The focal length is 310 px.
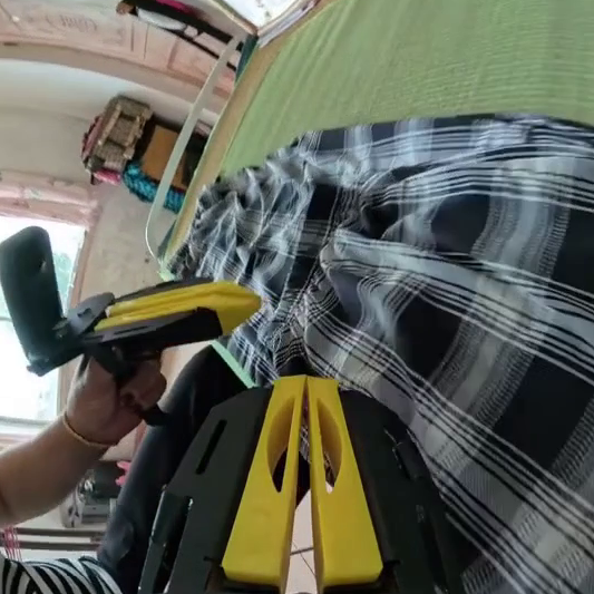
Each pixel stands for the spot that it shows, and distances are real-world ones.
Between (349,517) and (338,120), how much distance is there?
1.206ft

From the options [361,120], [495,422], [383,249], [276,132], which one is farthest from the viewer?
[276,132]

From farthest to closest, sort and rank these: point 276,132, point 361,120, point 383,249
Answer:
point 276,132 > point 361,120 > point 383,249

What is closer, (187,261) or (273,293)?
(273,293)

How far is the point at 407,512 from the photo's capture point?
0.058 meters

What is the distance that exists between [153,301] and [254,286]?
134 millimetres

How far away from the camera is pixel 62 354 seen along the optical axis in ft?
0.641

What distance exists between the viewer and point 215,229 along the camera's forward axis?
0.490 m

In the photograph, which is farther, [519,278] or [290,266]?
[290,266]

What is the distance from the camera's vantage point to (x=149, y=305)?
21.3 centimetres

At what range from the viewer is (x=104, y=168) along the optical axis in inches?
70.93

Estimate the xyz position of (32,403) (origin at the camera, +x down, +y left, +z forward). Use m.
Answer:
(0.954, 2.963, 2.591)

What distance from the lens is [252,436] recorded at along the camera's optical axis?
3.24 inches

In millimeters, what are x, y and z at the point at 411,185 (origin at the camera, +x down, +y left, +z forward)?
(-74, -71, 192)

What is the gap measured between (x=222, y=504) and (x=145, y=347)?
0.526 feet

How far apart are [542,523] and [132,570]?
378mm

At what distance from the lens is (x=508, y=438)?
3.96 inches

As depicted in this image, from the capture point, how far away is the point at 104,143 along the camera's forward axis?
1714 millimetres

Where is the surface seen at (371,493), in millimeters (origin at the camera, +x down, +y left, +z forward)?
(47, -19, 65)

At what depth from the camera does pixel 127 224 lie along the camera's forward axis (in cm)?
252.4

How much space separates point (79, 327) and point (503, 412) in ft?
0.880

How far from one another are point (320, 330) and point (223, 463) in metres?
0.149

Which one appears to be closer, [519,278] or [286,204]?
[519,278]
